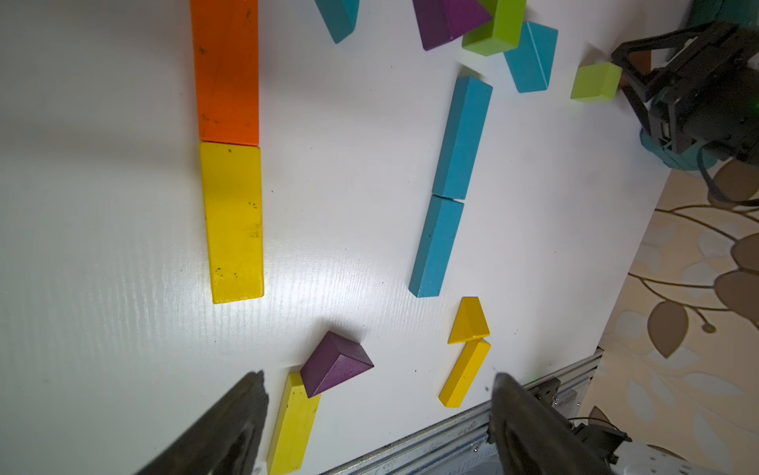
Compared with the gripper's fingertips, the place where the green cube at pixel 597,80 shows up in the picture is higher.
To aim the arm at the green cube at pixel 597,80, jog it 226 mm right and 100 mm up.
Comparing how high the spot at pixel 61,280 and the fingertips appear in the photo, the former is higher.
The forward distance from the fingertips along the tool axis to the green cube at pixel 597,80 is 250 mm.
